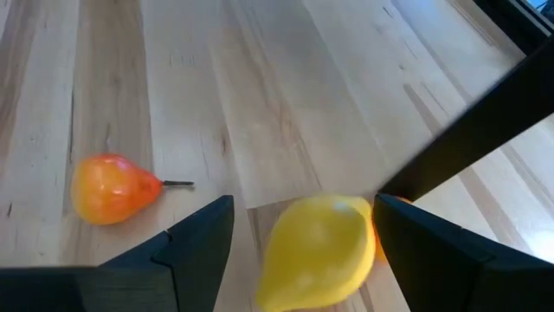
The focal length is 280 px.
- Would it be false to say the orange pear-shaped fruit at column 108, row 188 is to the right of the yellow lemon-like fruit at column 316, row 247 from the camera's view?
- yes
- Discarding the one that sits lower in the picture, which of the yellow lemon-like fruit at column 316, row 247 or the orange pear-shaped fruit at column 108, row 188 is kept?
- the orange pear-shaped fruit
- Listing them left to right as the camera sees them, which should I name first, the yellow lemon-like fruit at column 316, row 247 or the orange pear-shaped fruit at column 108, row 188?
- the orange pear-shaped fruit
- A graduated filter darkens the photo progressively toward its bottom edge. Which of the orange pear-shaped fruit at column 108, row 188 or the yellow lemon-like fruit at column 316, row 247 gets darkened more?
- the yellow lemon-like fruit
